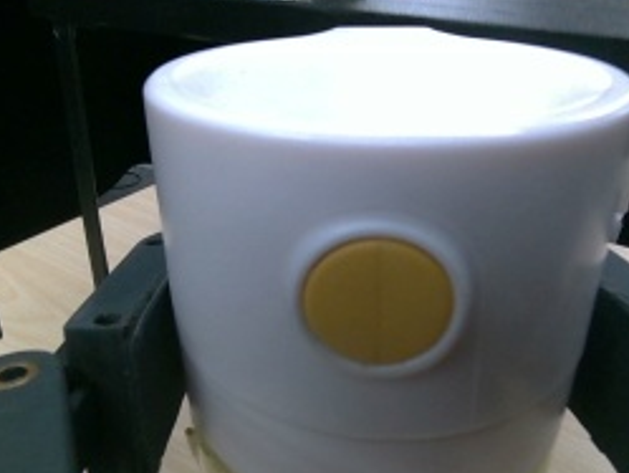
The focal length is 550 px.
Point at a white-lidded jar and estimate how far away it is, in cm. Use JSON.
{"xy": [390, 203], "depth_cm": 5.2}
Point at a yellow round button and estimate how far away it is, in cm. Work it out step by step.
Location: (380, 299)
Edge pixels: (301, 301), (453, 301)
Apparent span = 453 - 301 = 152 px
Actual span: about 1.5 cm
Distance = focal length * actual span / apparent span = 550 * 1.5 / 152 = 5.4 cm
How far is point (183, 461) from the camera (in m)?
0.28
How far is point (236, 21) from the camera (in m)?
0.19
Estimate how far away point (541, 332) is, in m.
0.06
